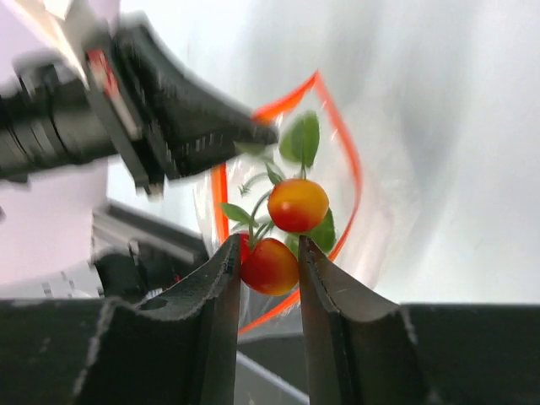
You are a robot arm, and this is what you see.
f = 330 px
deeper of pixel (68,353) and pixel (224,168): pixel (224,168)
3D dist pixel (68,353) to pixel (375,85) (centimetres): 41.0
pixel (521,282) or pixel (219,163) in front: pixel (219,163)
